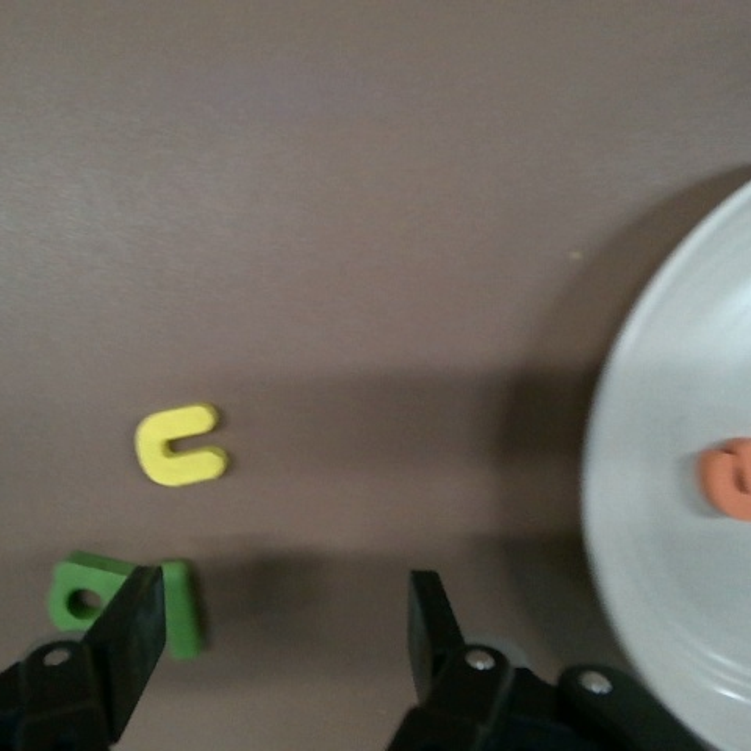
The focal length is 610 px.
Measured sideways from the fingers, the position of the plate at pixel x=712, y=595 is 5 in right.
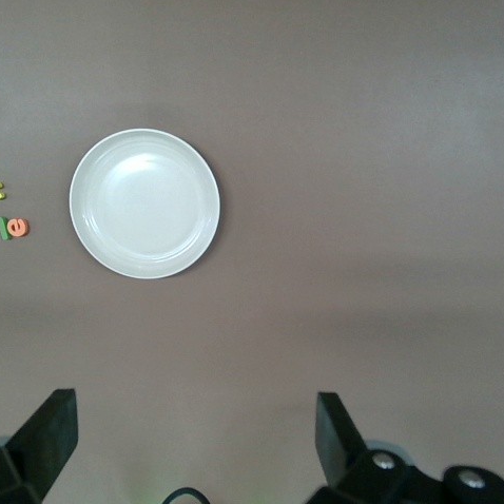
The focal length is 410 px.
Measured sideways from the fingers, the position of the plate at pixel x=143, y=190 is 4 in left.
